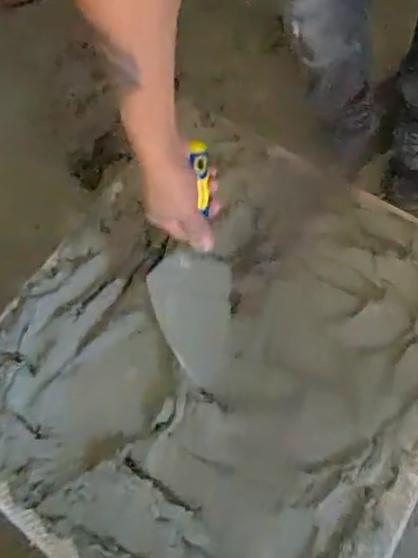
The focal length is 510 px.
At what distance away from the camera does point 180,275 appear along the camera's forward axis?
68.5 centimetres

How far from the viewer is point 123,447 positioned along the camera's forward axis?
2.331 ft

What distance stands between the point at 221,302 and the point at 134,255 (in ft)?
0.54

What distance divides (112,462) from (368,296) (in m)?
0.38

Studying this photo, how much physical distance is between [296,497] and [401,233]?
0.35 metres

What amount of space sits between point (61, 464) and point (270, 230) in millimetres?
391

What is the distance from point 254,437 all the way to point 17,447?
0.30 meters

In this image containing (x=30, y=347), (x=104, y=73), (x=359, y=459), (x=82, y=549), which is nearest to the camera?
(x=359, y=459)

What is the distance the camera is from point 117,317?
2.508 ft

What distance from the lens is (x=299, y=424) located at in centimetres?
66.2

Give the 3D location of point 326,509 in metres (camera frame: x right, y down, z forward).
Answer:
(0.141, 0.257, 0.628)

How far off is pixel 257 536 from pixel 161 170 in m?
0.43

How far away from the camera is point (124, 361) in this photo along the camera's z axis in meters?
0.74

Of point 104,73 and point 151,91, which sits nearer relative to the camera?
point 151,91

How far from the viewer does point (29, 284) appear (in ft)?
2.62

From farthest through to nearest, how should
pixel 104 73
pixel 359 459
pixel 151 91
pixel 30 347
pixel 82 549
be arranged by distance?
pixel 104 73, pixel 30 347, pixel 82 549, pixel 359 459, pixel 151 91

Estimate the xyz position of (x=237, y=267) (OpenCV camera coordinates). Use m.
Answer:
(0.042, -0.021, 0.704)

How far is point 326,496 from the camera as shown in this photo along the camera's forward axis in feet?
2.07

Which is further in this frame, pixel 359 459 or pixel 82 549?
pixel 82 549

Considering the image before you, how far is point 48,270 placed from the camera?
80.2 cm

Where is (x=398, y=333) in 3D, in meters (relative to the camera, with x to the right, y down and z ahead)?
(0.247, 0.068, 0.651)

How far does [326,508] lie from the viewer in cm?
62.8

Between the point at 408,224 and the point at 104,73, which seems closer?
the point at 408,224
